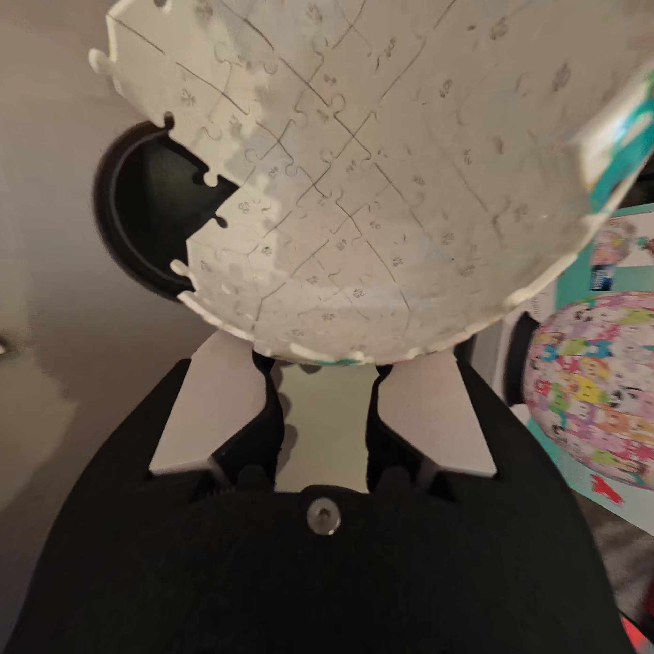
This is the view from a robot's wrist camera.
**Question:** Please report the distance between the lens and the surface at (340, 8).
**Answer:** 94 mm

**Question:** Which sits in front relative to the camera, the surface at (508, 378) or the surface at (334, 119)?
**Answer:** the surface at (334, 119)

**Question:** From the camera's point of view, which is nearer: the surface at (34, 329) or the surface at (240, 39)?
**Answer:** the surface at (240, 39)

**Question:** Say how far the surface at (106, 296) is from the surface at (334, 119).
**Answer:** 135 mm

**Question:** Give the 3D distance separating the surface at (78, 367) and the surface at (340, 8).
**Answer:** 184 mm

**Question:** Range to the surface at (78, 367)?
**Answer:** 133 mm

